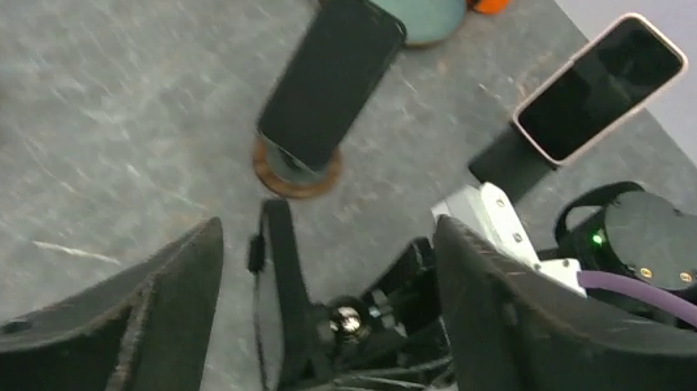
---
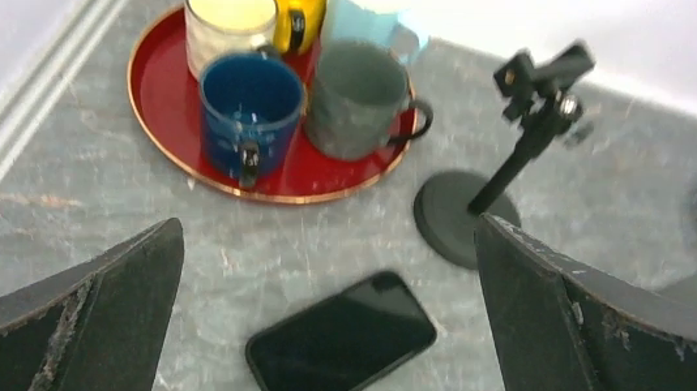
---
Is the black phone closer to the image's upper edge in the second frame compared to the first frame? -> No.
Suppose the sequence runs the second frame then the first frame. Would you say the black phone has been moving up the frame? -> Yes.
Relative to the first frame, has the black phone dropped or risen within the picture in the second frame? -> Dropped.
